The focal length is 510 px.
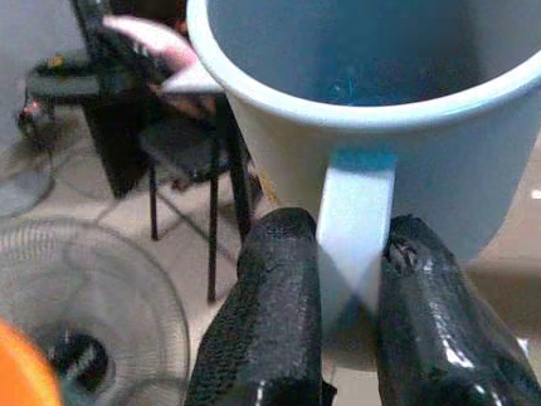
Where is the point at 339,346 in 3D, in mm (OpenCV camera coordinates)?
(11, 24, 85)

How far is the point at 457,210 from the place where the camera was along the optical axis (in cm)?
10.0

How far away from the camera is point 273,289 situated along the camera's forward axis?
6.8 cm

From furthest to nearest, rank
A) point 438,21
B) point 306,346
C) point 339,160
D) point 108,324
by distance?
1. point 108,324
2. point 438,21
3. point 339,160
4. point 306,346

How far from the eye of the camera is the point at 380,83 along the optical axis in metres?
0.160

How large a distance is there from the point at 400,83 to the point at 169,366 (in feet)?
2.592

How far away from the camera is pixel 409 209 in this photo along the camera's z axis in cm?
9.6

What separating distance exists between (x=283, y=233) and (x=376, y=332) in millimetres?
21

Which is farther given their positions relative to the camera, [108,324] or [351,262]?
[108,324]

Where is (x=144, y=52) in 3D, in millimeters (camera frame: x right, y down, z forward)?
(-239, -287, 982)

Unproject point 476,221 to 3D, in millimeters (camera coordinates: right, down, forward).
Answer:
(46, 4, 111)

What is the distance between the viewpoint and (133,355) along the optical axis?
807 millimetres

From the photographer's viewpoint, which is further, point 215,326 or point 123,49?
point 123,49

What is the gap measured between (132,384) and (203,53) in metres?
0.798

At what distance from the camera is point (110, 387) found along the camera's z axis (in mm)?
757

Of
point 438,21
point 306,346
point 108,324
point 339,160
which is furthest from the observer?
point 108,324

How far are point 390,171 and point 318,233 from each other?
0.015 meters

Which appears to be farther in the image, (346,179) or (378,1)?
(378,1)

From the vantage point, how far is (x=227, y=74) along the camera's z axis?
0.088 m

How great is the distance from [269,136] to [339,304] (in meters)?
0.032

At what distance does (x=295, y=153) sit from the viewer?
0.299 feet

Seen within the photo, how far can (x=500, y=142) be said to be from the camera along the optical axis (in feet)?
0.268
